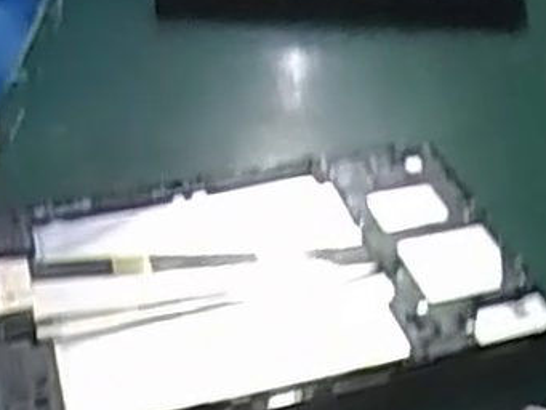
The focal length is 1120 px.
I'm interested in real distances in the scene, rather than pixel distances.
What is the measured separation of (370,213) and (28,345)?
16.4cm

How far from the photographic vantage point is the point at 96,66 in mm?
786

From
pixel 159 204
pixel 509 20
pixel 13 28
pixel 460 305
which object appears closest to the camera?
pixel 460 305

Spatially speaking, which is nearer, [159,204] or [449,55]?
[159,204]

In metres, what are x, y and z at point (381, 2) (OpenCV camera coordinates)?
(0.073, -0.135, 0.741)

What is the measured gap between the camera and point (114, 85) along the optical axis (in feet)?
2.573

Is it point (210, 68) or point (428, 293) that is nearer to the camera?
point (428, 293)

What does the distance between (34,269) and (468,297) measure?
0.185 meters

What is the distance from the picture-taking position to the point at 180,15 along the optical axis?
770mm

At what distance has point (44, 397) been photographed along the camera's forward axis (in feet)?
1.369

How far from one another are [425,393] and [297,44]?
1.244ft

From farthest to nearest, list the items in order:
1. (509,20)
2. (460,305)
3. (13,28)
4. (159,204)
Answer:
1. (13,28)
2. (509,20)
3. (159,204)
4. (460,305)

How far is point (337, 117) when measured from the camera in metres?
0.775

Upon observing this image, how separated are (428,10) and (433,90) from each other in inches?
2.18

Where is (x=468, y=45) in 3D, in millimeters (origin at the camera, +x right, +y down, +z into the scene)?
(130, -106, 738)

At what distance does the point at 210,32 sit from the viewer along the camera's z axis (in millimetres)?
771

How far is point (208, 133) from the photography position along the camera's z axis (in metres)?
0.784

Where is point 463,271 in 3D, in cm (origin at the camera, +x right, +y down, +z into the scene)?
(8.2, 2.9, 48.3)

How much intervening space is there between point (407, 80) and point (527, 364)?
34.2 cm

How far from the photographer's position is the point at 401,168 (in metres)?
0.555

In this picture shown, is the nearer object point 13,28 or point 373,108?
point 373,108

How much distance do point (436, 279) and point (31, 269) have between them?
0.173m

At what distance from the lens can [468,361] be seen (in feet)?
1.457
